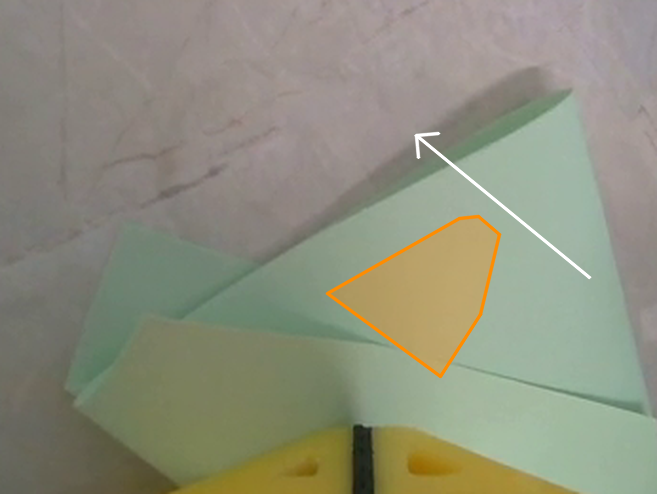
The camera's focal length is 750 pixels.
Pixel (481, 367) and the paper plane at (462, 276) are 14 mm apart.
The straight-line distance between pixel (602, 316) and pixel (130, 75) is 83 mm.
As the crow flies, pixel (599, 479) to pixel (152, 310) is 81 mm.
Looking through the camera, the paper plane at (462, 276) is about 103 mm away.
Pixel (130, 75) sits 76 mm from the camera.
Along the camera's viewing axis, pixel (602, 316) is 120 mm out.
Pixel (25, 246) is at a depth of 73 mm.
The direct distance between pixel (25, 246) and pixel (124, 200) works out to 10 mm.
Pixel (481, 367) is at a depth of 107 mm.
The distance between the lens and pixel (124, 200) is 78 mm.
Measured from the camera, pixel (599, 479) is 122 mm away.
